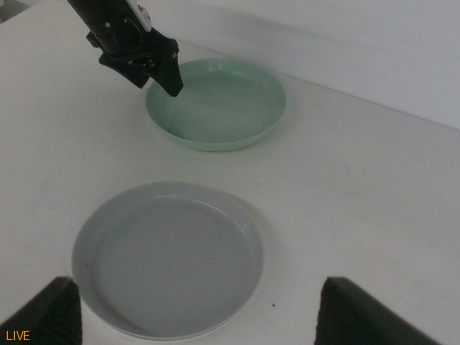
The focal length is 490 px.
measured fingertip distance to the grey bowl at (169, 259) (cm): 37.3
